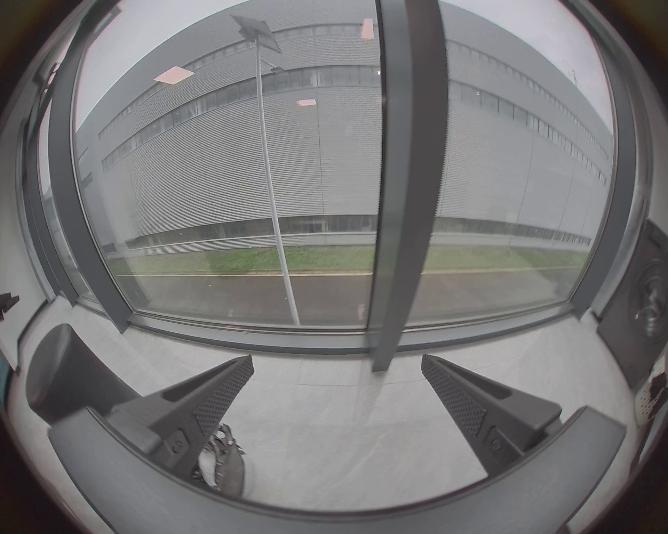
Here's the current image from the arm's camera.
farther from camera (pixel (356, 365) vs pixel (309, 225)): Pixel (356, 365)
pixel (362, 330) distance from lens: 69.6 cm
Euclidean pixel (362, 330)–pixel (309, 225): 45.7 cm
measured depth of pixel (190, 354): 63.3 cm
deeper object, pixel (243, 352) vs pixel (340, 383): Pixel (243, 352)
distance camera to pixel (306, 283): 59.5 cm
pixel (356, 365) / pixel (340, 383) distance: 9.3 cm
